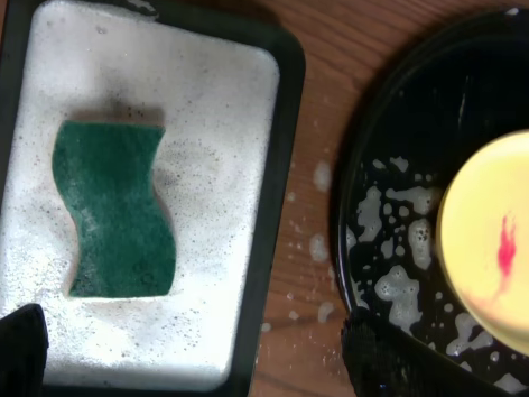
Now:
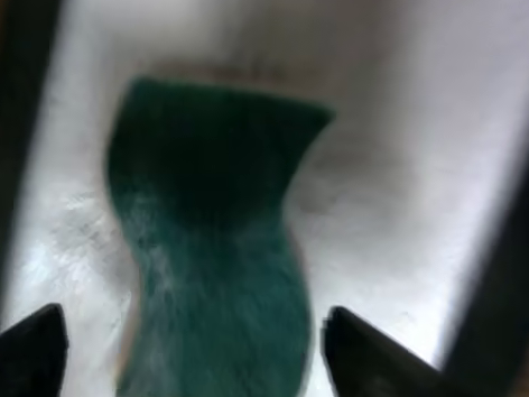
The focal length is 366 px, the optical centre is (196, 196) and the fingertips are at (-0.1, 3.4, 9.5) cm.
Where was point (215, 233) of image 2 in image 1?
[114, 194]
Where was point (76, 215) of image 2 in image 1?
[37, 200]
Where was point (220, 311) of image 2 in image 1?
[121, 237]
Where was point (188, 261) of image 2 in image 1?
[102, 213]
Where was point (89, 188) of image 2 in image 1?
[43, 184]
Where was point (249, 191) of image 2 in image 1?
[128, 173]
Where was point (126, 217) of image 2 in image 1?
[66, 194]
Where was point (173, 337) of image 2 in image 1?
[98, 256]
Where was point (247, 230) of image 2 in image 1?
[131, 192]
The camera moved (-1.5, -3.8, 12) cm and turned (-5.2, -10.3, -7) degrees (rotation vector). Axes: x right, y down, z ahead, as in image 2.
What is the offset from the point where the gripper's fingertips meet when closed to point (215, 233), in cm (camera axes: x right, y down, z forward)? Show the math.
Match in image 1: (114, 194)
Lens distortion: small
Without the rotation = (114, 194) rotated by (5.2, 10.3, 7) degrees = (184, 155)
Parallax in y = 155 − 233 = -78 px
Pixels from centre = 155 − 196 = -41 px
Depth = (focal length × move down − pixels from centre × move ahead) / parallax = (366 × (-3.8) − (-41) × 12) / (-78) = (-1390.8 − (-492)) / (-78) = -898.8 / (-78) = 11.5 cm
Right of the camera = (x − centre x) × depth / focal length = (215 − 196) × 11.5 / 366 = 0.6 cm
Down from the camera = (y − centre y) × depth / focal length = (233 − 196) × 11.5 / 366 = 1.2 cm
Offset = (right, down, depth) − fingertips = (0.6, 1.2, 11.5) − (-0.1, 3.4, 9.5) = (0.7, -2.2, 2.0) cm
Would closing now pinch that exact spot? no
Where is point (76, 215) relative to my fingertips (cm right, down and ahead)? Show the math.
Match in image 1: (37, 200)
Lens distortion: small
Without the rotation = (37, 200) rotated by (5.2, 10.3, 7) degrees = (112, 153)
Parallax in y = 153 − 215 = -62 px
Pixels from centre = 153 − 196 = -43 px
Depth = (focal length × move down − pixels from centre × move ahead) / parallax = (366 × (-3.8) − (-43) × 12) / (-62) = (-1390.8 − (-516)) / (-62) = -874.8 / (-62) = 14.1 cm
Right of the camera = (x − centre x) × depth / focal length = (76 − 196) × 14.1 / 366 = -4.6 cm
Down from the camera = (y − centre y) × depth / focal length = (215 − 196) × 14.1 / 366 = 0.7 cm
Offset = (right, down, depth) − fingertips = (-4.6, 0.7, 14.1) − (-0.1, 3.4, 9.5) = (-4.5, -2.7, 4.6) cm
Would closing now pinch that exact spot? no
